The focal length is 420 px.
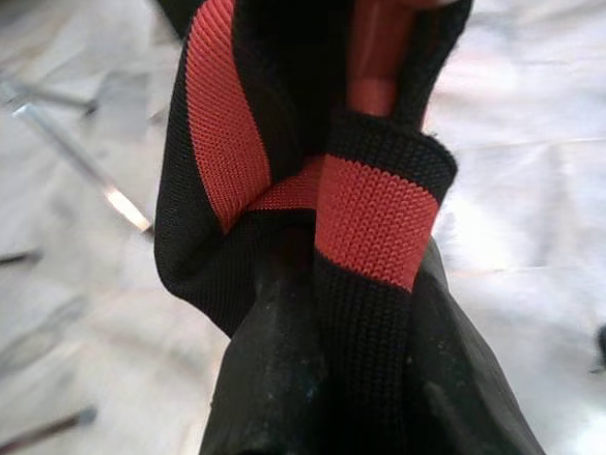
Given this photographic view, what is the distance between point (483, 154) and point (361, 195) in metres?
0.83

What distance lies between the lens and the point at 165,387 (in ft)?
2.58

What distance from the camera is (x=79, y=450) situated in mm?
799

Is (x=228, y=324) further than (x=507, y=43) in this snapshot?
No

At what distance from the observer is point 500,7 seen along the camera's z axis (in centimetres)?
87.5

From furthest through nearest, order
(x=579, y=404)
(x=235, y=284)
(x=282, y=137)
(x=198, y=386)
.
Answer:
(x=198, y=386)
(x=579, y=404)
(x=235, y=284)
(x=282, y=137)

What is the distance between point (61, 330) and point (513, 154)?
972 millimetres

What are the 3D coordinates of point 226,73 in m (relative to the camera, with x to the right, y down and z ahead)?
(-0.013, -0.025, 0.068)

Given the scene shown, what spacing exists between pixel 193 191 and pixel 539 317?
2.319 ft

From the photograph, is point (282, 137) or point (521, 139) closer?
point (282, 137)

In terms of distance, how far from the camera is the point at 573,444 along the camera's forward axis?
58.0cm

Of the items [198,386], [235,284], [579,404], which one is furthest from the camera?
[198,386]

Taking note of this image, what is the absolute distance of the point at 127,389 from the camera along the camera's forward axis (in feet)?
2.63

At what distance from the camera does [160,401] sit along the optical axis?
30.83 inches

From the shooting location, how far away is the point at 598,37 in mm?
817

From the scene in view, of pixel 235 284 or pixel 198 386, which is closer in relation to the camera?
pixel 235 284

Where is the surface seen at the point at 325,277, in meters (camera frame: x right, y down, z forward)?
(0.003, 0.007, 0.060)

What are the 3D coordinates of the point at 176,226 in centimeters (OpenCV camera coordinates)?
(-2.8, 0.0, 9.4)

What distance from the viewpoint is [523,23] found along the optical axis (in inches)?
33.70

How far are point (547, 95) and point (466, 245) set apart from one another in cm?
35.7

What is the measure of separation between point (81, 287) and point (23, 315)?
0.487 ft

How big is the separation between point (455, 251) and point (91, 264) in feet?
2.44

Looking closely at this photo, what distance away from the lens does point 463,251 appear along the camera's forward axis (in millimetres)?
730
